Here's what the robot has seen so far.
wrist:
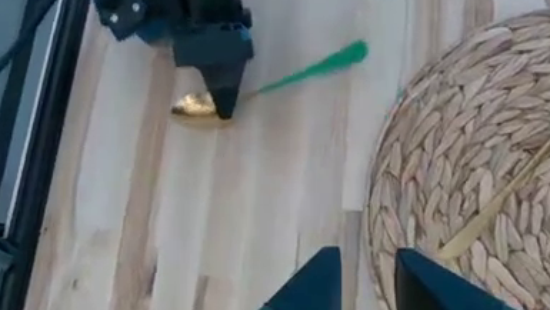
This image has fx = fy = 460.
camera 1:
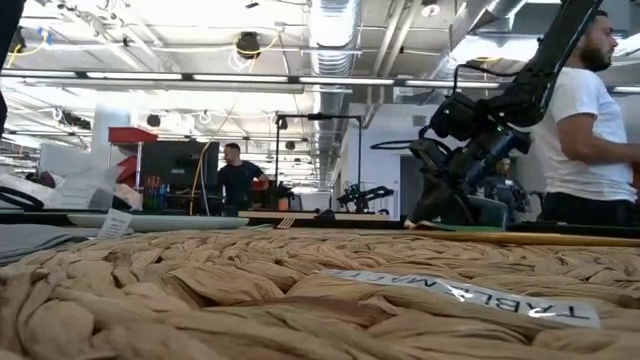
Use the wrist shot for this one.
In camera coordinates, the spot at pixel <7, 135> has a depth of 1.61 m.
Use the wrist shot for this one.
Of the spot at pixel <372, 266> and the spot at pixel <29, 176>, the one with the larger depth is the spot at pixel <29, 176>.
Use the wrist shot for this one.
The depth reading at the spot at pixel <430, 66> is 0.42 m.
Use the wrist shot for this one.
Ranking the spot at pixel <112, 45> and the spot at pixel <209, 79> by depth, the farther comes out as the spot at pixel <112, 45>.
